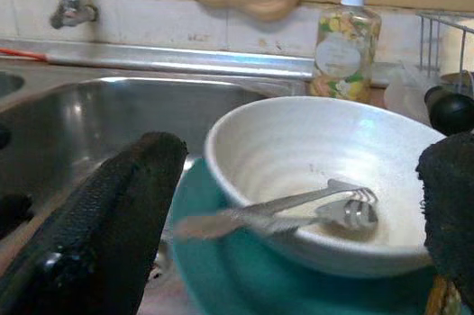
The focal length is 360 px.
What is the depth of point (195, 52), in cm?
60.5
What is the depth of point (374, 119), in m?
0.28
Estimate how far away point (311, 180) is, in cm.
26.1
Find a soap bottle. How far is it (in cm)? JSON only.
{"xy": [349, 29], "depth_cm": 44.8}
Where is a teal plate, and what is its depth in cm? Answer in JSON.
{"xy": [247, 286], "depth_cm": 18.6}
